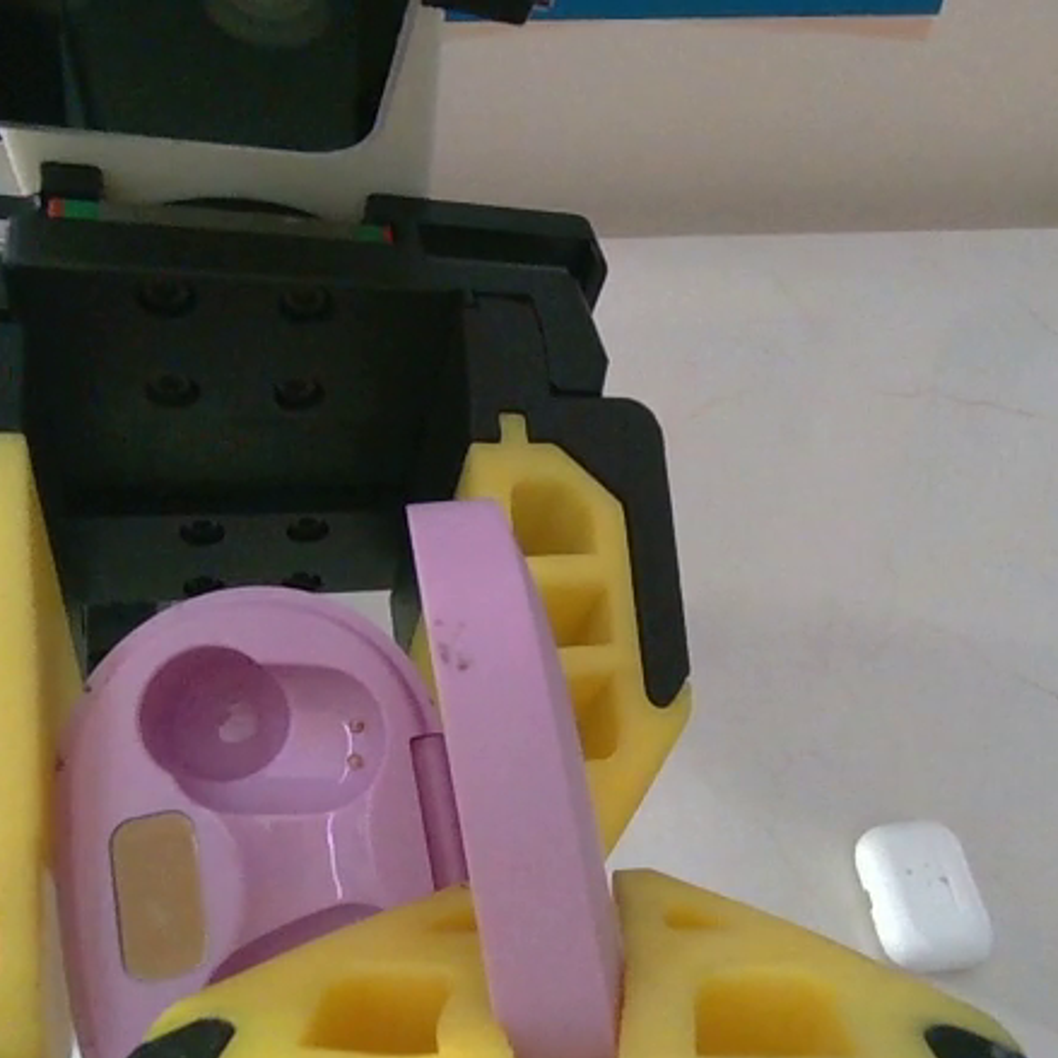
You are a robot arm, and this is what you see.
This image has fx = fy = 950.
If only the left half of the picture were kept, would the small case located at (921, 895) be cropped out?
yes
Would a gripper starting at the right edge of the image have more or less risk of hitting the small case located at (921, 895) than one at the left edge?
more
